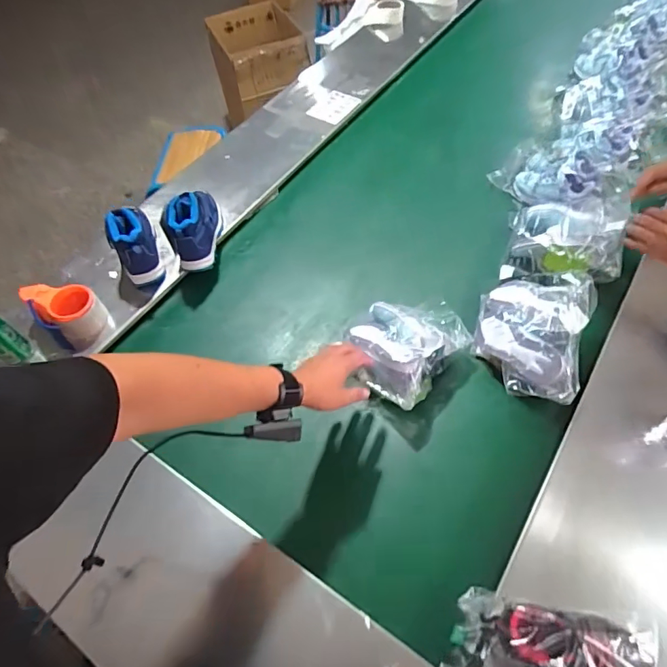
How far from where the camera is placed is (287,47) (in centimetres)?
187.9

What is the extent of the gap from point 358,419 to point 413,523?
0.631 ft

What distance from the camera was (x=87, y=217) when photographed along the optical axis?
226.4 centimetres

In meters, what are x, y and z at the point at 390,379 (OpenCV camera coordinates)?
(0.094, 0.076, 0.782)

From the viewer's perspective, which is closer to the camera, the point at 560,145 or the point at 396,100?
the point at 560,145

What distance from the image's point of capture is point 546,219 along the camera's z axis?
96.4 cm

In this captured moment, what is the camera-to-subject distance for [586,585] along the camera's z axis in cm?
75.1

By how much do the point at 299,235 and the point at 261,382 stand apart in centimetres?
60.9

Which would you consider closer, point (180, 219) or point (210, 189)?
point (180, 219)

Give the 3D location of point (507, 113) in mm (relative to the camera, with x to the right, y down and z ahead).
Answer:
(480, -608, 1301)

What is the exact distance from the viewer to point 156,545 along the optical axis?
0.711 meters

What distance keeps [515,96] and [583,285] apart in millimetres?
811

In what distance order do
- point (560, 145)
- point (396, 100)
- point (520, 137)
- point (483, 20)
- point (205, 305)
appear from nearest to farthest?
point (205, 305) → point (560, 145) → point (520, 137) → point (396, 100) → point (483, 20)

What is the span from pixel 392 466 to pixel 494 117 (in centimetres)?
104.0

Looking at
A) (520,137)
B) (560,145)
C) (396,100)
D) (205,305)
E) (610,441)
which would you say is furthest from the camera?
(396,100)

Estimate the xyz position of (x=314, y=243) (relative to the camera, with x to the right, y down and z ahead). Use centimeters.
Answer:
(-4.3, -20.9, 109.4)

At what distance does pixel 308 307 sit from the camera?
998 millimetres

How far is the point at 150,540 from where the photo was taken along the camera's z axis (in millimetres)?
712

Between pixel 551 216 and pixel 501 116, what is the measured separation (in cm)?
49.8

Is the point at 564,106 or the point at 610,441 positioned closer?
the point at 610,441

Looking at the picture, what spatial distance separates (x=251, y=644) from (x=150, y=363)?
17.11 inches

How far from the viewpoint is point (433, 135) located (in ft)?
4.219

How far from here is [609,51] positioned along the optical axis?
1.293 m
